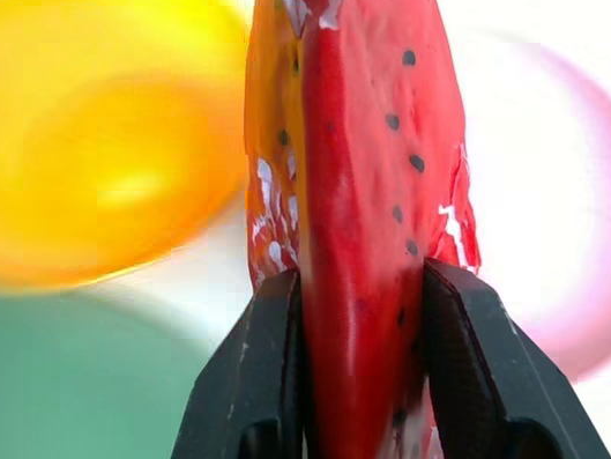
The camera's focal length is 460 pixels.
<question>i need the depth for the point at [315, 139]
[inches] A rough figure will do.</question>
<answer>3in</answer>
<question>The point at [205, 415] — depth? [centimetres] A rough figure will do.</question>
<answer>6cm</answer>
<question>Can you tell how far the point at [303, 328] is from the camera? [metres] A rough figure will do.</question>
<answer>0.07m</answer>
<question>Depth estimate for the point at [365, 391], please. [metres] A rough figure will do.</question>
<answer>0.07m</answer>
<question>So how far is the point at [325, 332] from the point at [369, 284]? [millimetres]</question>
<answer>10mm</answer>
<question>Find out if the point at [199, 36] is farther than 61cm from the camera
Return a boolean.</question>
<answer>false</answer>
